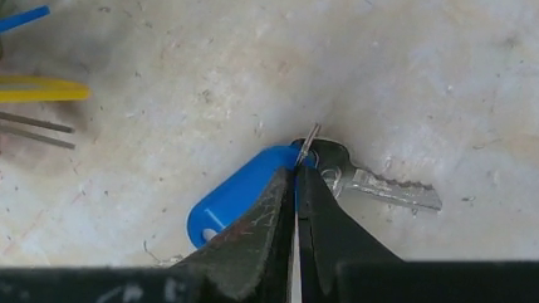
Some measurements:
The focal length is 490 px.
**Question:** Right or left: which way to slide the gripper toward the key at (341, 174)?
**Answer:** Right

